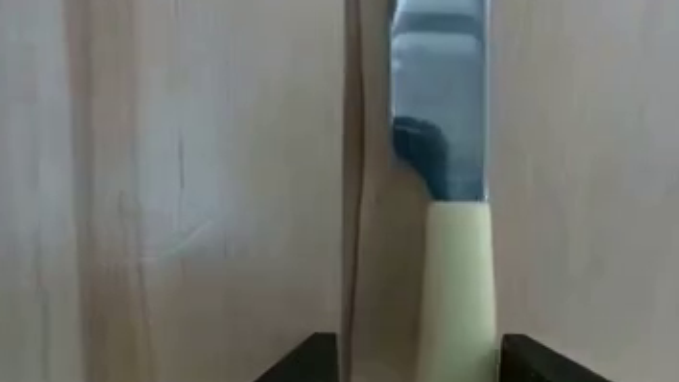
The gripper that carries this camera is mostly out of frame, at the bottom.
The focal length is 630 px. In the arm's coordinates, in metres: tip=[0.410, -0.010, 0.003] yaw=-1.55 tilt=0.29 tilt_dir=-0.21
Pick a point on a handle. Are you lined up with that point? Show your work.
Handle: at (461, 361)
Spot straight below the gripper: (431, 369)
Error right in the picture ≈ 0.005 m
Error up in the picture ≈ 0.001 m
Picture right, in the arm's axes = (cos(yaw), sin(yaw)) = (cos(-1.55), sin(-1.55)) = (0.021, -1.000)
Picture up, in the arm's axes = (-sin(yaw), cos(yaw)) = (1.000, 0.021)
Move = error right × picture right + error up × picture up = 0.005 × (0.021, -1.000) + 0.001 × (1.000, 0.021) = (0.001, -0.005) m
Goal = tip + move = (0.410, -0.010) + (0.001, -0.005) = (0.411, -0.015) m
Length of the move = √(0.001² + (-0.005)²) = 0.005 m
Lined up (within 0.02 m)? 0.005 < 0.02, so yes
